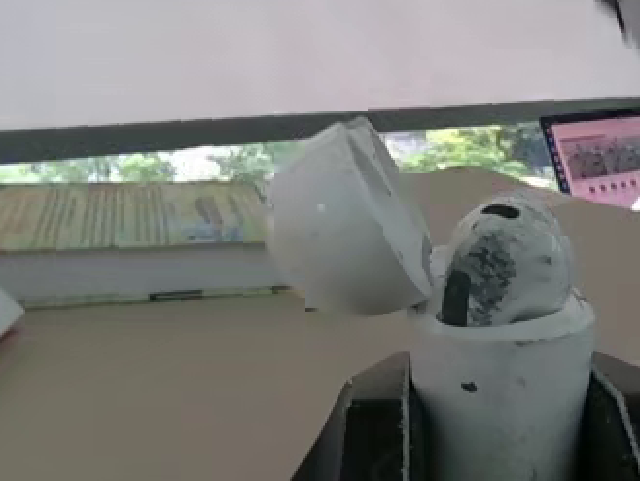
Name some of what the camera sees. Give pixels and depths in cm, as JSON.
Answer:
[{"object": "white earbud case", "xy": [498, 427], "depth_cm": 7.5}]

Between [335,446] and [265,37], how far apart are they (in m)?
0.77

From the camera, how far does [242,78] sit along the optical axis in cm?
80.1

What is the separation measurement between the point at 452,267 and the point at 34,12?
0.68 metres

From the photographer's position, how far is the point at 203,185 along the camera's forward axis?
0.56 metres

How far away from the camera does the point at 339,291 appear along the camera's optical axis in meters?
0.08

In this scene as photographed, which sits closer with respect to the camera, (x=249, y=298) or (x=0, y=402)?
(x=0, y=402)

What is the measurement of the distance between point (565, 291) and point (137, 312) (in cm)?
38.2

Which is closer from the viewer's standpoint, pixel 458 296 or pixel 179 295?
pixel 458 296

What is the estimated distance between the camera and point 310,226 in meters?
0.08

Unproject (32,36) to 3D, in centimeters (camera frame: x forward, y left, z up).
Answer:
(69.3, 23.3, 16.6)

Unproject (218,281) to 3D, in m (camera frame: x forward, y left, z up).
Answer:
(0.457, 0.057, -0.025)

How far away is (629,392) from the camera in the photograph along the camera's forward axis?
7.6cm

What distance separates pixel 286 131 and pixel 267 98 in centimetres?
4.0

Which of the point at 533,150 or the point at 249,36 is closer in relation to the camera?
the point at 249,36

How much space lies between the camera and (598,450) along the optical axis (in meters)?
0.07

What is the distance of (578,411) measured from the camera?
0.08 m

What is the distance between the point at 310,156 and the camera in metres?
0.08
